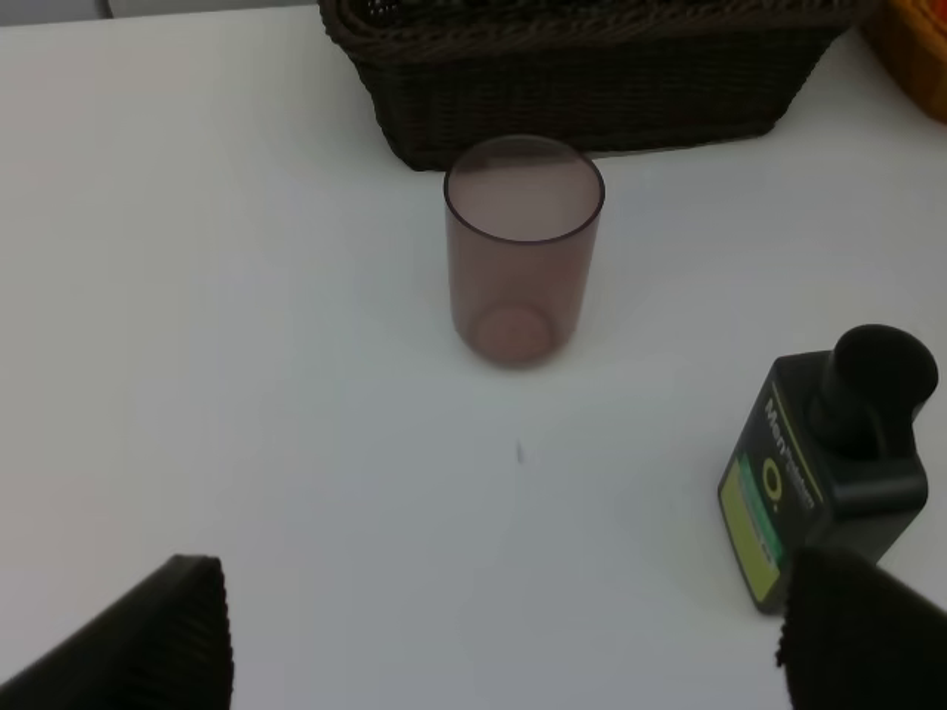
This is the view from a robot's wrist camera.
> Give the coordinates of the cup relative to where the fingertips meet when the gripper is closed, in mm, camera axes x right, y down, z forward.
(12, -75, 226)
